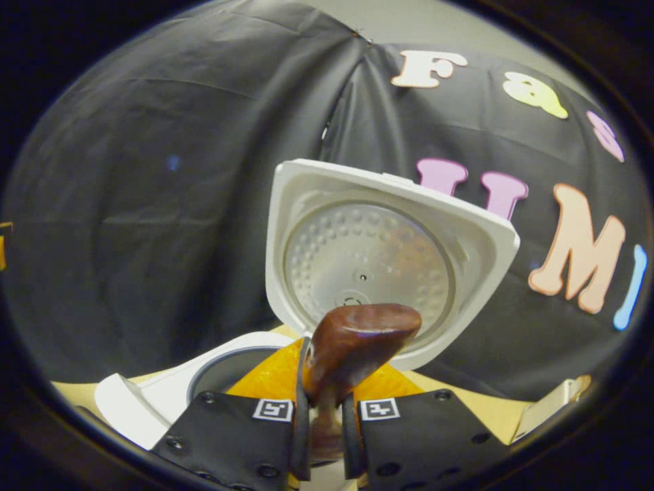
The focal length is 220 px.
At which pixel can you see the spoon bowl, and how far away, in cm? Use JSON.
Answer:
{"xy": [359, 340], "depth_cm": 6.2}

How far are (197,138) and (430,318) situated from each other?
0.727 meters

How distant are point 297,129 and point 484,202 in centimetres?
58.2

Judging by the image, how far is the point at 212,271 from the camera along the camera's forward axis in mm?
672

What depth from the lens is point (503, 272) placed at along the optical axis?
0.125 m

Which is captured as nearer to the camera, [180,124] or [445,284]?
[445,284]

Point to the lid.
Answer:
[379,259]

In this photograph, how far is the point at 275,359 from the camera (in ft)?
0.353

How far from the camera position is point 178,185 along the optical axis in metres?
0.508

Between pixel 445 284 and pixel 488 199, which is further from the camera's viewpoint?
pixel 488 199

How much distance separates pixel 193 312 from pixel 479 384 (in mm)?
1022

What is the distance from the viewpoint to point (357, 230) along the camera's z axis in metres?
0.182

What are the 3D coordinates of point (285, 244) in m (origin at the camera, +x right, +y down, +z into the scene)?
(-0.041, -0.001, 0.217)

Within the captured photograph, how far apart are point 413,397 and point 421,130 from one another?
0.693 metres

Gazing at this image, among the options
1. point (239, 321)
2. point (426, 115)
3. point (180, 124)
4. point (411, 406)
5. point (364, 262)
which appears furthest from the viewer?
point (239, 321)

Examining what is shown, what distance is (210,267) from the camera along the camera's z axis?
0.666m

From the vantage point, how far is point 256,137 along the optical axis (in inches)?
23.74

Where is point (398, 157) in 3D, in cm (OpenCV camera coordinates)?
(20.7, -28.7, 56.2)

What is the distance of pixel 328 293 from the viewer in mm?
219
